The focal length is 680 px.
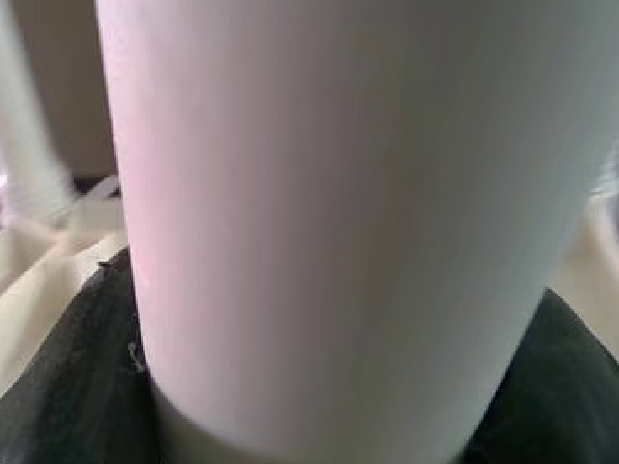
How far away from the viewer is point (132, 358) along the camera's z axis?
0.216ft

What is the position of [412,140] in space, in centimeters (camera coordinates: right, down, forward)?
(0.8, -0.7, 5.2)

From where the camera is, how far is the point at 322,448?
60 millimetres

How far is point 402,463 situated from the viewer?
65 mm

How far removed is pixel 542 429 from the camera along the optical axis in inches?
2.54

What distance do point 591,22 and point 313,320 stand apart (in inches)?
1.19

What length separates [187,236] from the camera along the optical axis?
0.054 m

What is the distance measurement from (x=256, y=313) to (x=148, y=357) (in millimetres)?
17

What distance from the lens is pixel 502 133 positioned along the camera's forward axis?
0.177ft

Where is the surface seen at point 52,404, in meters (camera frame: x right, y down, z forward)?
(-0.024, 0.016, 0.060)

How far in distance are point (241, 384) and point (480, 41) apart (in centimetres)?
3.3

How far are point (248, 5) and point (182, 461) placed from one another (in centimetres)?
4.7

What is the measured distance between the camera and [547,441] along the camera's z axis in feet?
0.209

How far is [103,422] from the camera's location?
0.060 metres

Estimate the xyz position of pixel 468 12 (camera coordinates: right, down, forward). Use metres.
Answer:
(0.011, -0.015, 0.046)

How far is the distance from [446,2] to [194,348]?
0.034 metres

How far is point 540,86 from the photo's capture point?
53 mm
